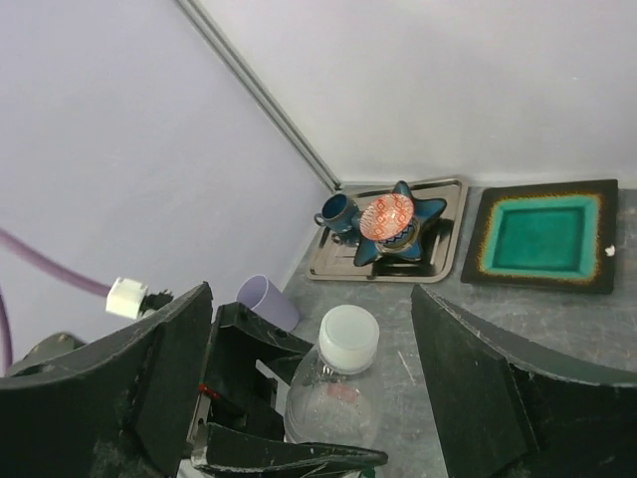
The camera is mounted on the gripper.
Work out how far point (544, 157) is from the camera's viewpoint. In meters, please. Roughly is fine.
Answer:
Around 0.68 meters.
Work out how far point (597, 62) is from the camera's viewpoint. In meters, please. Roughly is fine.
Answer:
Around 0.51 meters.
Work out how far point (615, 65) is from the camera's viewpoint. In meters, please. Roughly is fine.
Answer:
Around 0.51 meters.
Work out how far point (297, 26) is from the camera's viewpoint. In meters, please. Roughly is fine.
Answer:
Around 0.71 meters.
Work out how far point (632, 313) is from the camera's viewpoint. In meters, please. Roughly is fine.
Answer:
Around 0.51 meters.
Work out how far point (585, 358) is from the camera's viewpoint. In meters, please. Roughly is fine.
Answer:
Around 0.51 meters.
